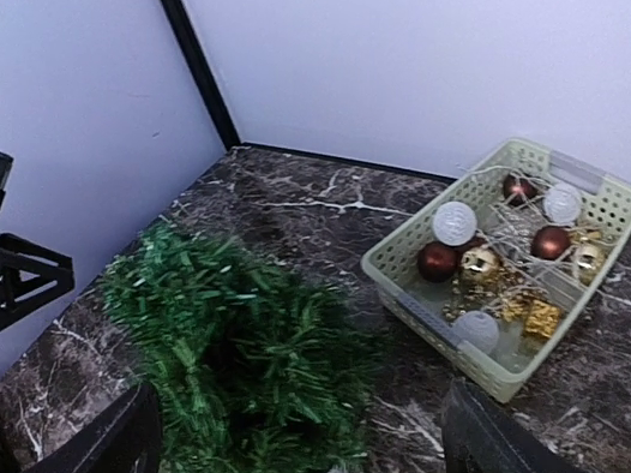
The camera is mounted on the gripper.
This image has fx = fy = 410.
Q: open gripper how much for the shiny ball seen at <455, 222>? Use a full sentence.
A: From the image, the width of the shiny ball seen at <455, 222> is estimated at 5.1 cm.
